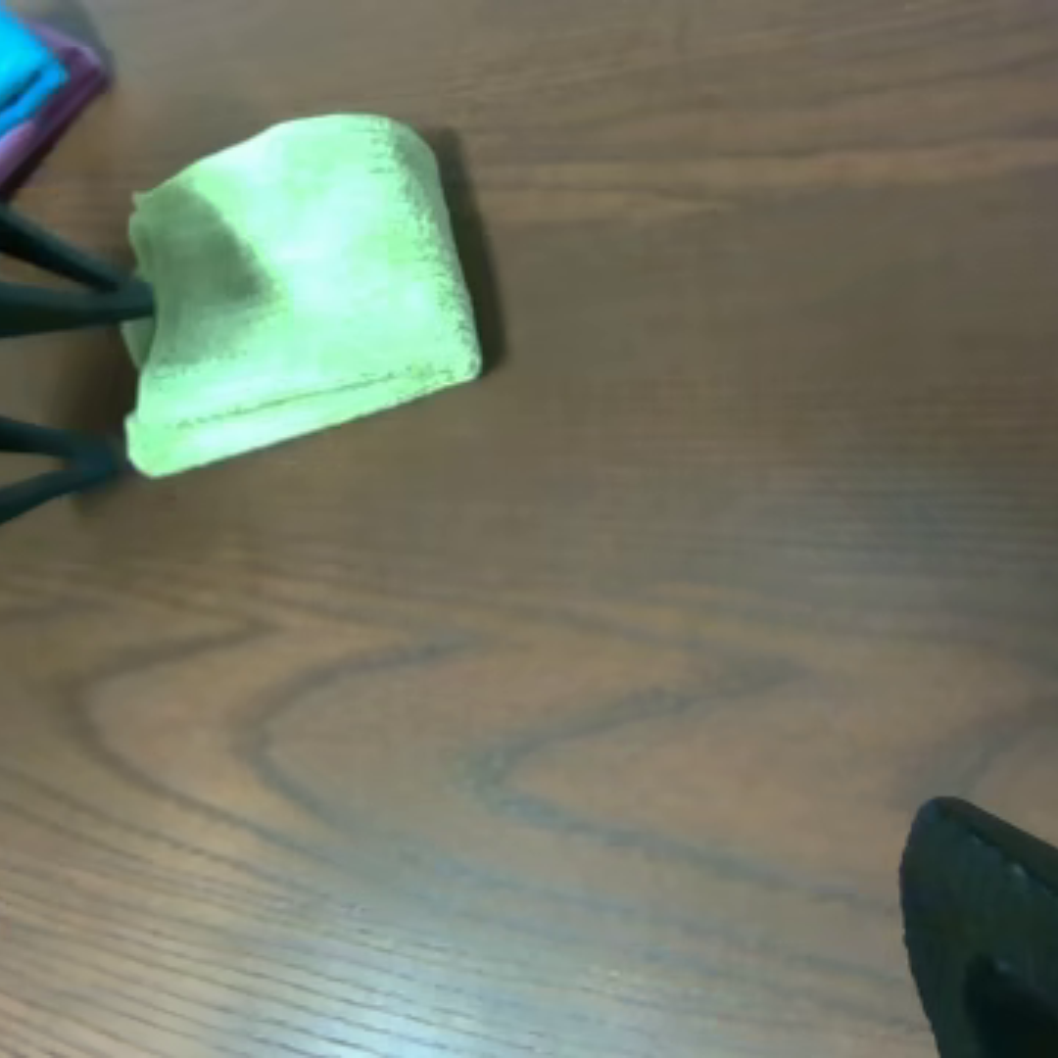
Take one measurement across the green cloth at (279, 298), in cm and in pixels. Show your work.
True size ≈ 12.7 cm
Edge pixels: (235, 147), (317, 427)
Size in pixels = √((317 − 235)² + (427 − 147)²) = 292 px
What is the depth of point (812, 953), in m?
0.268
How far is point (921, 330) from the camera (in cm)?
31.9
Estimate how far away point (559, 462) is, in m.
0.355
